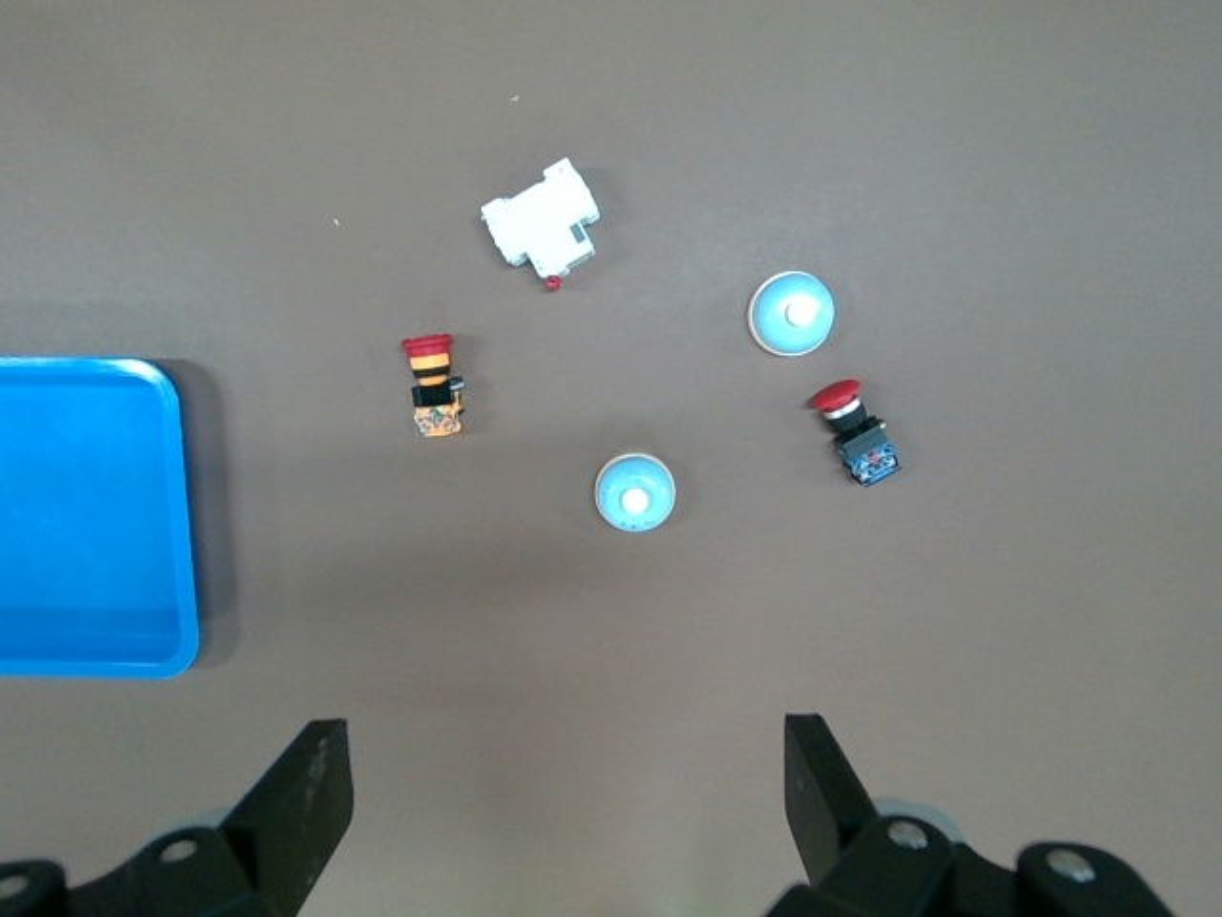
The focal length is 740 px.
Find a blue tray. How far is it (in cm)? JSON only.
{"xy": [96, 526], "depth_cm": 61.7}
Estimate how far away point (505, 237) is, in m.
0.537
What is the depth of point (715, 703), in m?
0.628
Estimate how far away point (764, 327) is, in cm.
55.3
